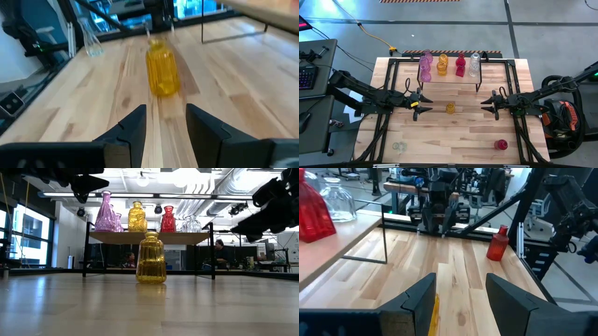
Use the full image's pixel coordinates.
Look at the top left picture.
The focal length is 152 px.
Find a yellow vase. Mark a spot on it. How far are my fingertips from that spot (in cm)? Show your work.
Where the fingertips would meet: pixel (166, 110), depth ~ 10.9 cm
Yellow vase: pixel (162, 70), depth ~ 28.2 cm
Ahead = object depth - fingertip depth = 28.2 - 10.9 = 17.3 cm
Right of the fingertips ~ 0.8 cm
Down from the fingertips ~ -4.5 cm
Total distance = sqrt(ahead**2 + right**2 + down**2) = sqrt(17.3**2 + 0.8**2 + (-4.5)**2) = 17.9 cm
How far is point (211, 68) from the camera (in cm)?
36.6
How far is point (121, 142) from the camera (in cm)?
5.7
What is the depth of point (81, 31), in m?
0.67
